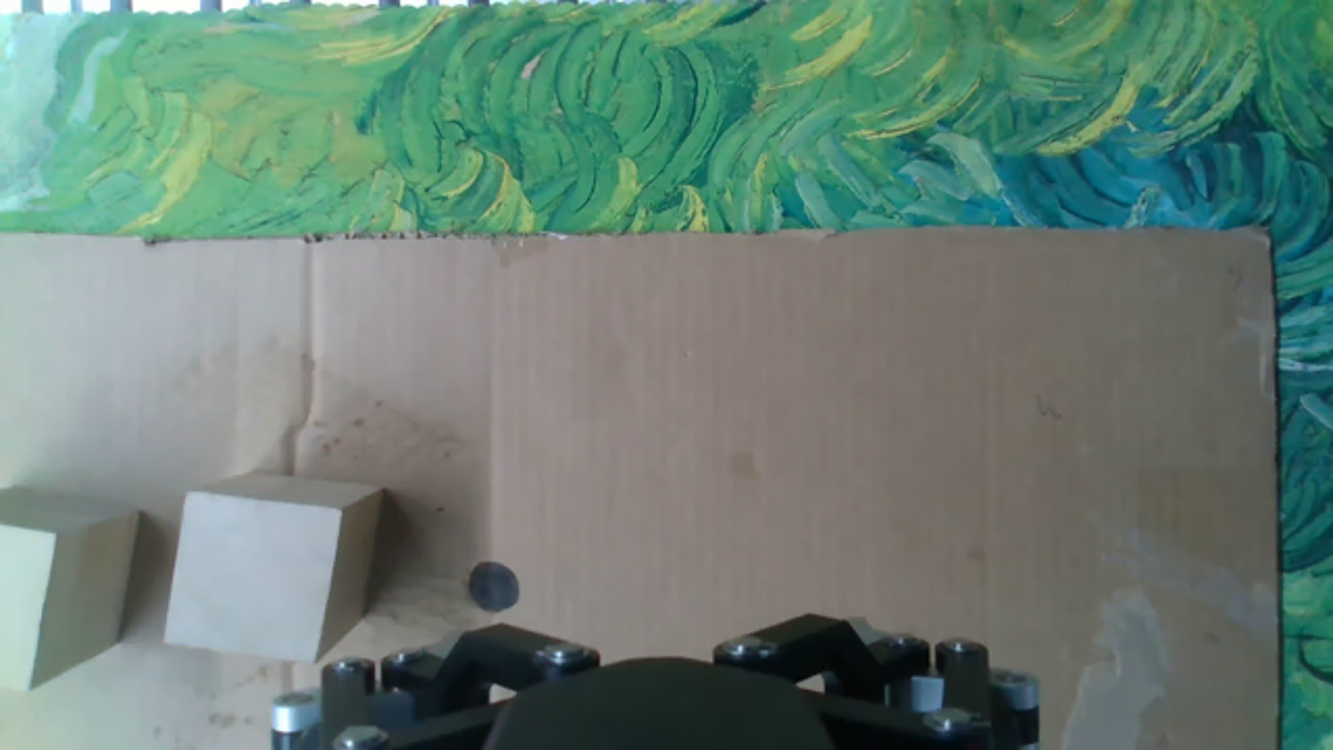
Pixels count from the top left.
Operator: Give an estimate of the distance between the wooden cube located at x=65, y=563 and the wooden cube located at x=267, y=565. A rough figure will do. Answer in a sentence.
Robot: The wooden cube located at x=267, y=565 lies at a distance from the wooden cube located at x=65, y=563 of about 3 inches.
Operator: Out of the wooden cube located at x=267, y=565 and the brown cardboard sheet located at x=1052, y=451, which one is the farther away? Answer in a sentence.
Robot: Checking the wooden cube located at x=267, y=565 against the brown cardboard sheet located at x=1052, y=451, the farther from the camera turns out to be the brown cardboard sheet.
